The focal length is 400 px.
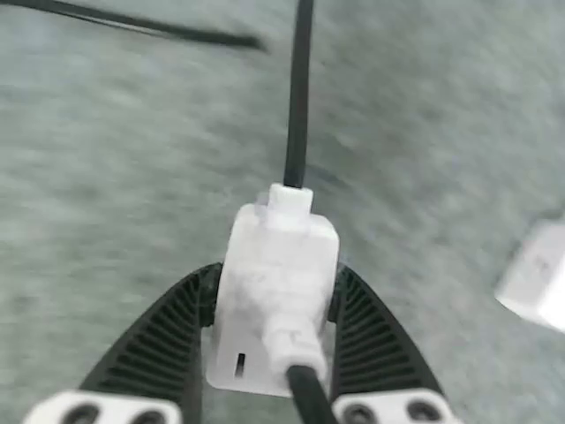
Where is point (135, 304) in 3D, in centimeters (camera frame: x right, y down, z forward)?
(-7.2, 4.3, 18.5)

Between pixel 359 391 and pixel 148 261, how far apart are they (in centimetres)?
13.1

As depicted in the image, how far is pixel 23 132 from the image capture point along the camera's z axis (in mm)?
174

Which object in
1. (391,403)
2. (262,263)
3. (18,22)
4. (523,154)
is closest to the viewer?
(391,403)

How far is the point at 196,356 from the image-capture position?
0.091 metres

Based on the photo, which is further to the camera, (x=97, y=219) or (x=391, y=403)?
(x=97, y=219)

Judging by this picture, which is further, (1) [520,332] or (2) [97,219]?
(1) [520,332]

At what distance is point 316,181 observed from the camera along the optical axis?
0.192 m

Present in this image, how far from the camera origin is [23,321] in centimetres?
18.0

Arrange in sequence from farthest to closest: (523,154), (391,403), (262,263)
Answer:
1. (523,154)
2. (262,263)
3. (391,403)

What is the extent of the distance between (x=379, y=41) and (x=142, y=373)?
0.569 feet

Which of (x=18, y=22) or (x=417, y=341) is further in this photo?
(x=417, y=341)

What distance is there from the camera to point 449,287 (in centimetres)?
20.5

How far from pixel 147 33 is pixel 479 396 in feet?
0.798

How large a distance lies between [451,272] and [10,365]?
215 millimetres

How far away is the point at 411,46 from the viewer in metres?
0.193

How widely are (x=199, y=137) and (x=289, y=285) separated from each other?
99 mm

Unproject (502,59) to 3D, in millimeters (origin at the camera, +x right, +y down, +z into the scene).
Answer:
(105, -76, 199)

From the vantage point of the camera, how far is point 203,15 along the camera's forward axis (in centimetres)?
18.0

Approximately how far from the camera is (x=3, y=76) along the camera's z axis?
17.1 centimetres

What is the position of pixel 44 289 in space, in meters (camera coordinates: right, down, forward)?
(-0.111, 0.035, 0.180)

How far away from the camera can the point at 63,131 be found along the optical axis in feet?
0.578

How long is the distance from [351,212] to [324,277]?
0.085 metres
